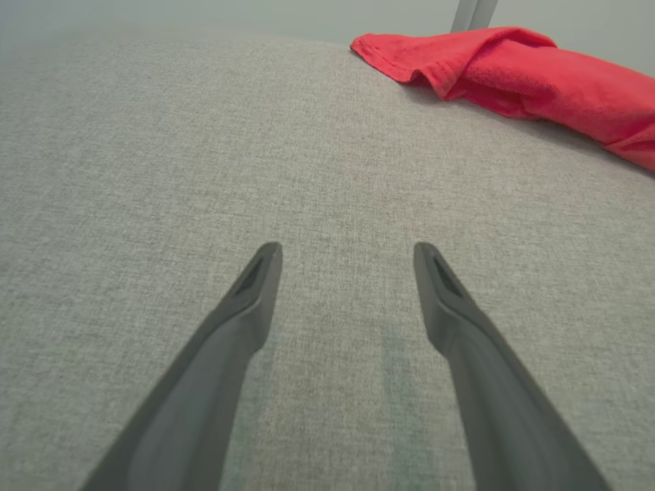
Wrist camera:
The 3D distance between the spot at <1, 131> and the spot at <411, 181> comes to 241 millimetres.
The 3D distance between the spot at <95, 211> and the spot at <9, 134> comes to 99 millimetres.
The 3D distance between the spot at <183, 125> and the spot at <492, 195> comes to 185 millimetres.
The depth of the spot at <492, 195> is 180 millimetres.
